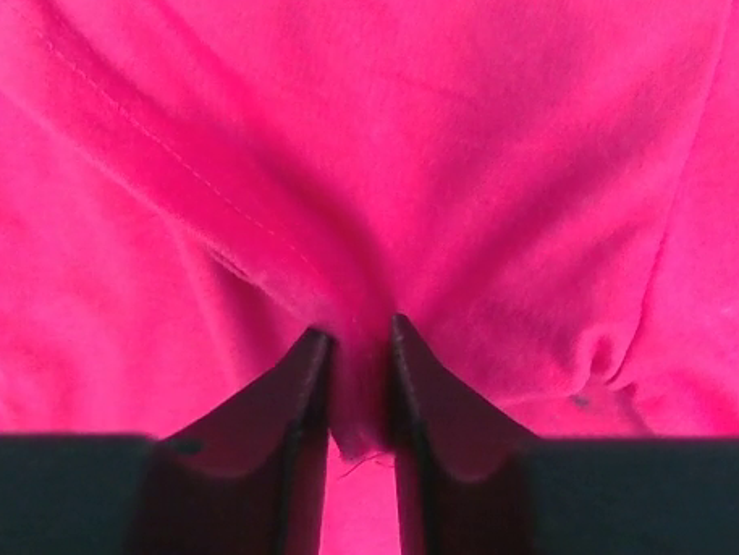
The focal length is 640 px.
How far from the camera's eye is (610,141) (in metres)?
0.128

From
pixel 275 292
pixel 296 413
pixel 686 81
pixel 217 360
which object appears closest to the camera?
pixel 296 413

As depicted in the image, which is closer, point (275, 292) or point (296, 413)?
point (296, 413)

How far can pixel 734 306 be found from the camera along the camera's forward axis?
13.8 centimetres

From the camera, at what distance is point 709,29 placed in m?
0.119

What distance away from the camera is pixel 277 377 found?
0.103 meters

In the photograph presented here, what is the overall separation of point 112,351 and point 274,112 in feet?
0.263

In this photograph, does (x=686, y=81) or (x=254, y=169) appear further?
(x=254, y=169)

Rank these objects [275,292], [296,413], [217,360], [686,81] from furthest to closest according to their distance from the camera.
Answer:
[217,360] > [275,292] > [686,81] > [296,413]

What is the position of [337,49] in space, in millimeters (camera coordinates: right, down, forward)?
(-7, -49, 133)

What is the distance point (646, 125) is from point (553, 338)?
48 mm

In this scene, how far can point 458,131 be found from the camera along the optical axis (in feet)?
0.442

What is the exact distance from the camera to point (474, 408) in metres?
0.090

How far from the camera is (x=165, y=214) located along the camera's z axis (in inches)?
5.57

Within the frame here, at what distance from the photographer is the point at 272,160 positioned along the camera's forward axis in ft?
0.466

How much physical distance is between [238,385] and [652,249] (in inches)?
4.02

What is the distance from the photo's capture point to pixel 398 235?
0.473ft

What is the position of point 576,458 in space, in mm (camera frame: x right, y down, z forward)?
(11, 10, 35)

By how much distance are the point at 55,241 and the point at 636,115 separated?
5.53 inches

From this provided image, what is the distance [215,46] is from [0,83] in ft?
0.164

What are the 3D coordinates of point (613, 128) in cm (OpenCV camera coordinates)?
(4.9, -3.0, 12.7)

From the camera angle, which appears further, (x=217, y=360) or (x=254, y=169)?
(x=217, y=360)

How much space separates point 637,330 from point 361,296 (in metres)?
0.062
